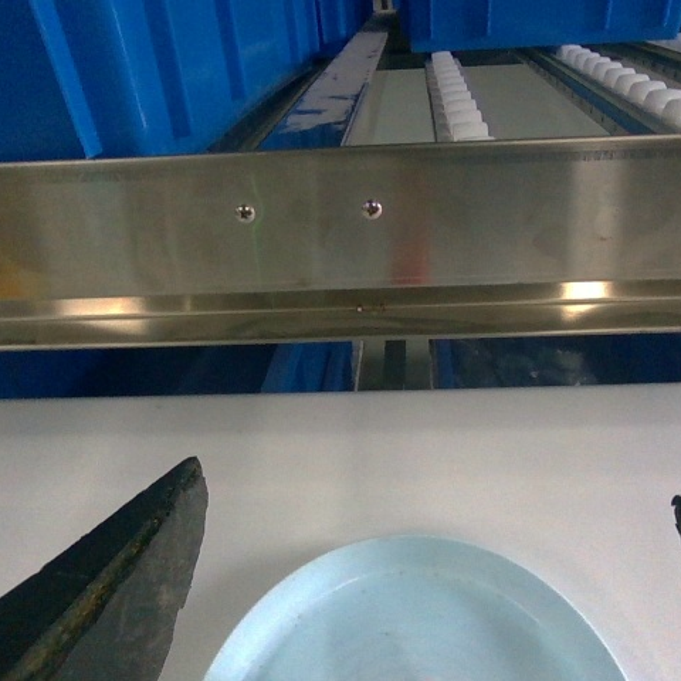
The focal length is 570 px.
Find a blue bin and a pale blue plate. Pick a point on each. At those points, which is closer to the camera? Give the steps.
Blue bin: at (439, 24), depth ≈ 65.5 cm
Pale blue plate: at (397, 609), depth ≈ 26.1 cm
Comparison: 26.1 < 65.5
Closer to the camera: pale blue plate
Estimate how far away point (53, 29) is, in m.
0.213
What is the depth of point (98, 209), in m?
0.247
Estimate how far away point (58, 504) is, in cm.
31.9
